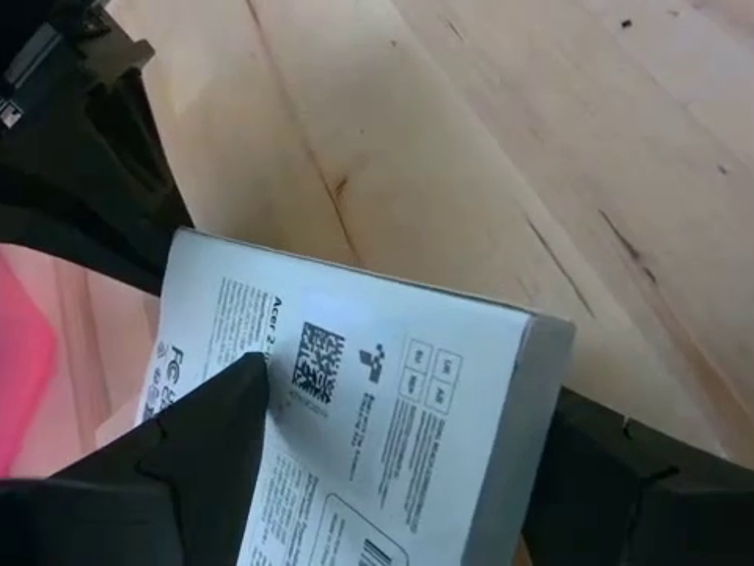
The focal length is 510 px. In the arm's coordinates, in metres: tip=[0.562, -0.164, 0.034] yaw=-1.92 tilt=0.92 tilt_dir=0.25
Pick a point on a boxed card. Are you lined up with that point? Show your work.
Boxed card: at (355, 425)
Spot straight below the gripper: (374, 377)
Gap right in the image ≈ 0.005 m, after correcting for the viewing angle (in raw pixels, the point is left of the landing spot)
Gap up in the image ≈ -0.012 m
Image right, in the arm's axes = (cos(yaw), sin(yaw)) = (cos(-1.92), sin(-1.92)) = (-0.342, -0.940)
Image up, in the arm's axes = (-sin(yaw), cos(yaw)) = (0.940, -0.342)
Move = gap right × image right + gap up × image up = 0.005 × (-0.342, -0.940) + (-0.012) × (0.940, -0.342) = (-0.013, -0.001) m
Target = tip + move = (0.562, -0.164) + (-0.013, -0.001) = (0.549, -0.165) m
Distance to move = √((-0.013)² + (-0.001)²) = 0.013 m
Lined up (within 0.02 m)? 0.013 < 0.02, so yes
